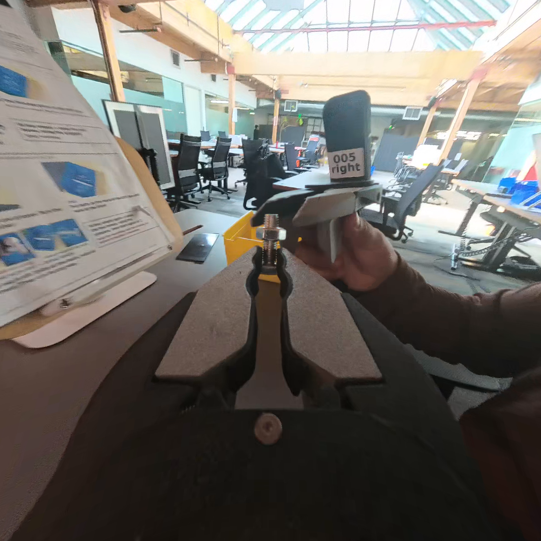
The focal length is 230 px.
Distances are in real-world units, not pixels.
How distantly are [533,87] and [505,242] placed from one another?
16.469 feet

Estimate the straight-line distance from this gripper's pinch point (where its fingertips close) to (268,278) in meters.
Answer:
0.377

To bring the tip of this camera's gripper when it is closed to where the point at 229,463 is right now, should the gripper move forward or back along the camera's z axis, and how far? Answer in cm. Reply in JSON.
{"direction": "back", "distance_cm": 10.8}

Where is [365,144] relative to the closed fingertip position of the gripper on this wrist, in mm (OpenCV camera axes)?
(97, -113, 79)

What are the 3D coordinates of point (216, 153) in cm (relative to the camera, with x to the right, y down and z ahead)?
(-86.6, -186.0, 362.3)

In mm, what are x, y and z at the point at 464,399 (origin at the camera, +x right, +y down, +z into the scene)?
(400, 266, 467)

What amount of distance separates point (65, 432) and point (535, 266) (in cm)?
381.1

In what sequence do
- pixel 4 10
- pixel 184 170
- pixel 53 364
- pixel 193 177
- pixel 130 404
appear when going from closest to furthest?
pixel 130 404 → pixel 53 364 → pixel 4 10 → pixel 184 170 → pixel 193 177

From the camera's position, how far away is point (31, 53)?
346 mm

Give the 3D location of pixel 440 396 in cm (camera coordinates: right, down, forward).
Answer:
(4.5, 3.3, 6.0)

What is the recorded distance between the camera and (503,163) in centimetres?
463.0

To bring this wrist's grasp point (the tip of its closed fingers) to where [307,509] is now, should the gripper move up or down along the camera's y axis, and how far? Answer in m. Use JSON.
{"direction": "down", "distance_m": 0.057}

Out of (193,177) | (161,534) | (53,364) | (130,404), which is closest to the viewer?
(161,534)

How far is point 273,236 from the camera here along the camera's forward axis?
0.135 meters

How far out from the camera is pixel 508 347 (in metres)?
0.302

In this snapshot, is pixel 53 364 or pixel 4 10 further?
pixel 4 10

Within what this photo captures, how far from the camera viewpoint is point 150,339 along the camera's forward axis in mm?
75

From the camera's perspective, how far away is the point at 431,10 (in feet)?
15.267

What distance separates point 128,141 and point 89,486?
105.2cm

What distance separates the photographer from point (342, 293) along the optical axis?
3.71 inches

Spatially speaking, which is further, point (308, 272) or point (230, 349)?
point (308, 272)

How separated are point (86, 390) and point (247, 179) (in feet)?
7.299

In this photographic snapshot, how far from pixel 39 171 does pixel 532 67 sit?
7840mm

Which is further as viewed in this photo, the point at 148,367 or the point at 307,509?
the point at 148,367

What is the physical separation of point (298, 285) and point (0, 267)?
34.7cm

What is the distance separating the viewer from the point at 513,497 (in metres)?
0.225

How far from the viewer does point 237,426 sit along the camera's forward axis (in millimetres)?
50
